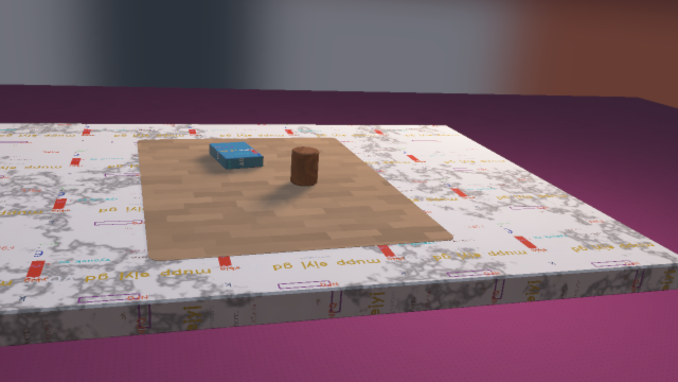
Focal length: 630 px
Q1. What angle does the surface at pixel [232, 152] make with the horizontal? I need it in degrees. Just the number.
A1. 0

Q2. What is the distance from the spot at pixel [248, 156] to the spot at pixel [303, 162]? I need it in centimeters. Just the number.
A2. 9.8

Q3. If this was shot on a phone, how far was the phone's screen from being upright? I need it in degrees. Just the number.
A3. 19

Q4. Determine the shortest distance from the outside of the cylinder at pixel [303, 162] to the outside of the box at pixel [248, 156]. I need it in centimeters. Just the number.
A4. 6.0

